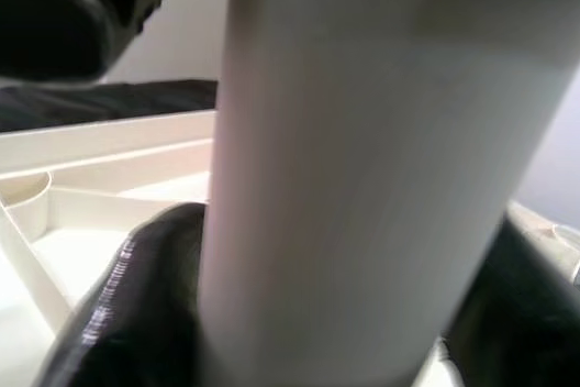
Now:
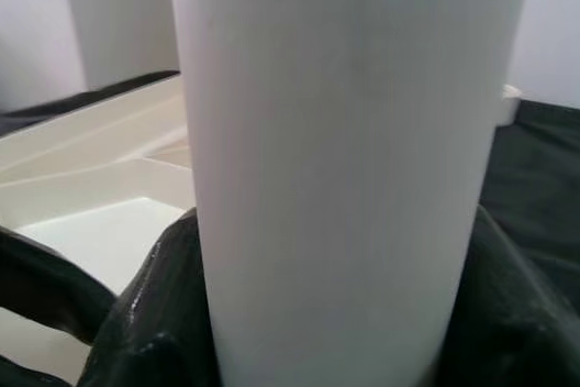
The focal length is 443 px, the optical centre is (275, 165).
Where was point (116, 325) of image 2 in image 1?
on the gripper
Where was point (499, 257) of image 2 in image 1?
on the gripper
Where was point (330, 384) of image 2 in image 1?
out of view
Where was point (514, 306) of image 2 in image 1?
on the gripper
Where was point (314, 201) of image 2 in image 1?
out of view
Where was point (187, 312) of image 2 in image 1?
on the gripper
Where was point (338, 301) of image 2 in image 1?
out of view
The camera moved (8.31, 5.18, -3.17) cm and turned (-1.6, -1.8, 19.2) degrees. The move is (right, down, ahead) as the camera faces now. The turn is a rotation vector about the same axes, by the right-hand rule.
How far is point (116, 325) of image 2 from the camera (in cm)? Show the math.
Match in image 1: it moves with the camera, so can't triangulate
Depth ≈ 5.5 cm
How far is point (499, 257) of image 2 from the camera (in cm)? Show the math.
Match in image 1: it moves with the camera, so can't triangulate
Depth ≈ 6.1 cm
